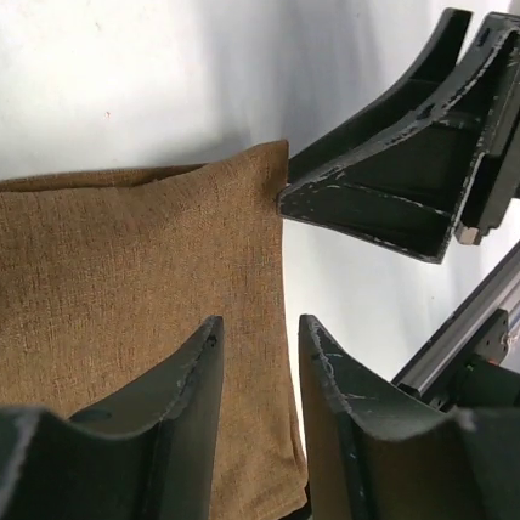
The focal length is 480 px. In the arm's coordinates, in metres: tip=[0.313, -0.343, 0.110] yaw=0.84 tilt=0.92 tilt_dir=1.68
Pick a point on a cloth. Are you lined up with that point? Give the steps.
Cloth: pixel (38, 289)
Spot straight below the gripper: (126, 272)
Error right in the picture ~ -0.038 m
Error up in the picture ~ -0.001 m
Picture right, in the arm's axes = (cos(yaw), sin(yaw)) = (cos(0.84), sin(0.84)) = (0.667, 0.745)
Picture up, in the arm's axes = (-sin(yaw), cos(yaw)) = (-0.745, 0.667)
Move = error right * picture right + error up * picture up = -0.038 * (0.667, 0.745) + (-0.001) * (-0.745, 0.667) = (-0.025, -0.029) m
New position = tip + move = (0.313, -0.343) + (-0.025, -0.029) = (0.288, -0.372) m
Length of the move = sqrt((-0.025)**2 + (-0.029)**2) = 0.038 m
Lined up (within 0.02 m)? 0.038 >= 0.02, so no
